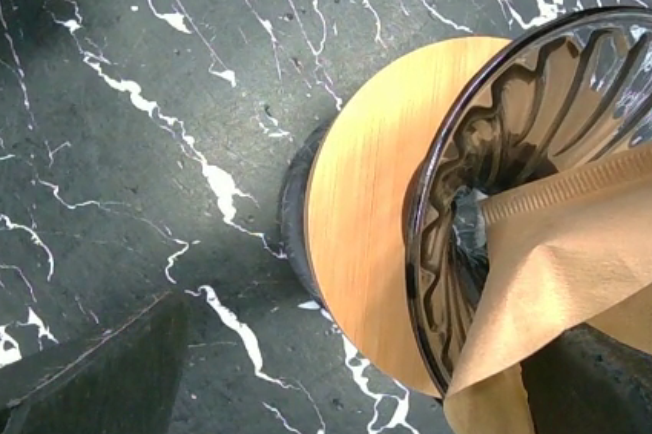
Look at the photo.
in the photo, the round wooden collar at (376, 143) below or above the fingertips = above
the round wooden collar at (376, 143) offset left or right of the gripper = right 7 millimeters
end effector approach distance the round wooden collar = 60 millimeters
